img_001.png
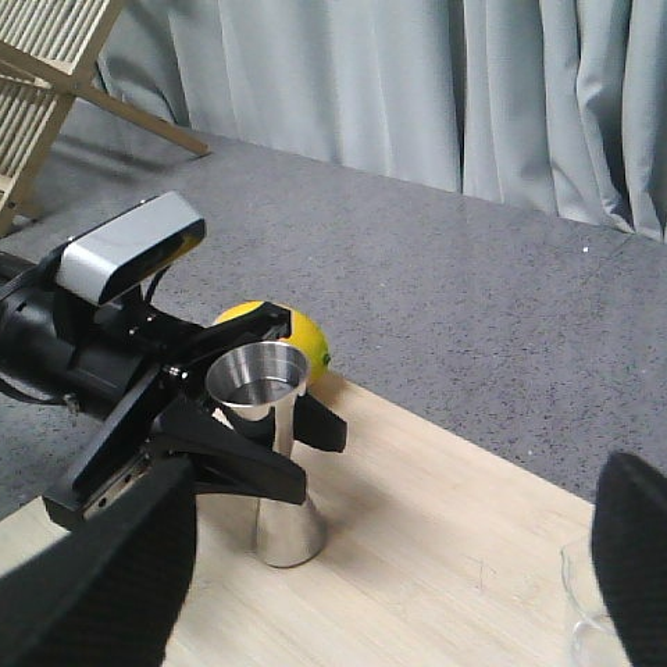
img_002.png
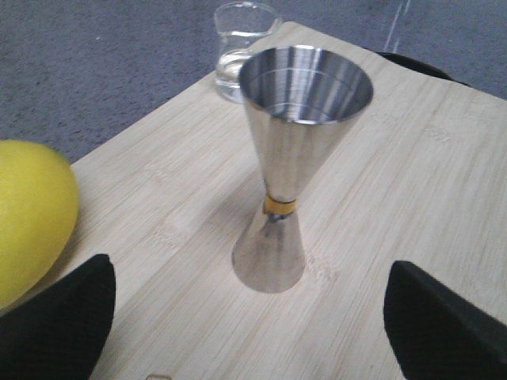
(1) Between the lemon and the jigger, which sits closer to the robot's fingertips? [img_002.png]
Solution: the jigger
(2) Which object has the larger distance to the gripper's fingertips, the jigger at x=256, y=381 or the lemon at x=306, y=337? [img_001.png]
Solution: the lemon
